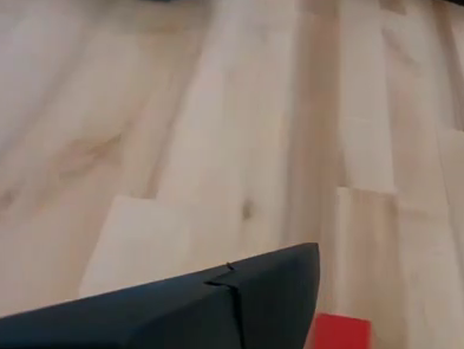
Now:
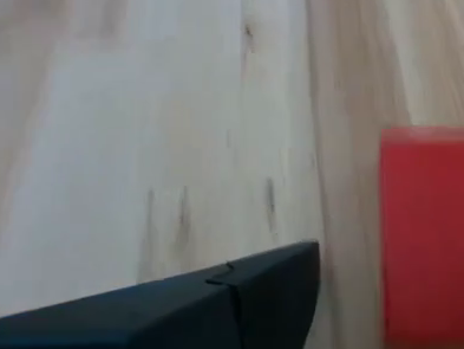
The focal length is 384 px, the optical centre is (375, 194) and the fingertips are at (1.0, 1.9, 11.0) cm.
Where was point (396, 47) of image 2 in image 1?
[336, 240]
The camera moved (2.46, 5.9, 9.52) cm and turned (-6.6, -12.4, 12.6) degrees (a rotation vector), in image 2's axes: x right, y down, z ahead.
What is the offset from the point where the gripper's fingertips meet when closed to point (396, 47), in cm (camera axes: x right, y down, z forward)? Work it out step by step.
Match in image 1: (336, 240)
Lens distortion: small
Without the rotation = (336, 240) rotated by (6.6, 12.4, -12.6) degrees = (425, 194)
Shift in y = 194 - 47 = 147 px
Pixels from centre = 194 - 194 = 0 px
Depth = (focal length * move down - pixels from centre * move ahead) / shift = (384 * 5.9 - 0 * 9.52) / 147 = (2265.6 - 0) / 147 = 2265.6 / 147 = 15.4 cm
Right of the camera = (x - centre x) * depth / focal length = (396 - 375) * 15.4 / 384 = 0.8 cm
Down from the camera = (y - centre y) * depth / focal length = (47 - 194) * 15.4 / 384 = -5.9 cm
Offset = (right, down, depth) - fingertips = (0.8, -5.9, 15.4) - (1.0, 1.9, 11.0) = (-0.2, -7.8, 4.4) cm
Between the fingers? no
